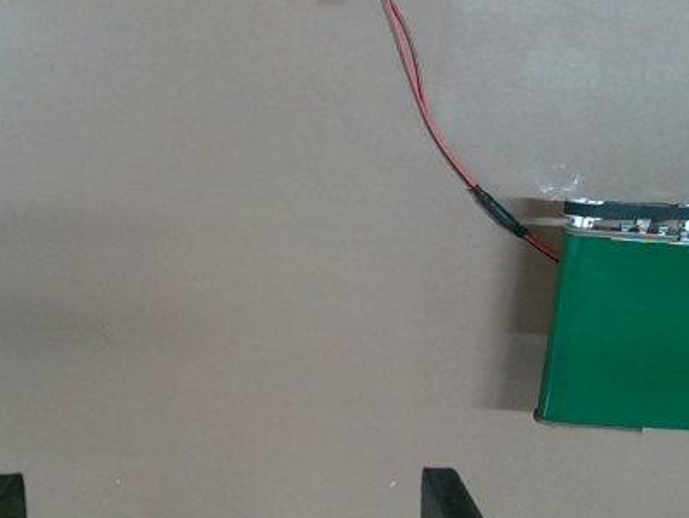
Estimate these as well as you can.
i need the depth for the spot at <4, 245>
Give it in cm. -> Approximately 54.5 centimeters.
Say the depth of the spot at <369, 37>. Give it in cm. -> It's about 54.1 centimeters away.
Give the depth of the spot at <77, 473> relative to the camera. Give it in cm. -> The camera is 59.6 centimeters from the spot at <77, 473>.
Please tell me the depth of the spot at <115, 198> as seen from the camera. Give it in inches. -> It's 21.5 inches away.
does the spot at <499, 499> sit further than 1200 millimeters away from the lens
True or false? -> false
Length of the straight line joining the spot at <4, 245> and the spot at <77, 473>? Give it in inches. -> Around 8.6 inches.
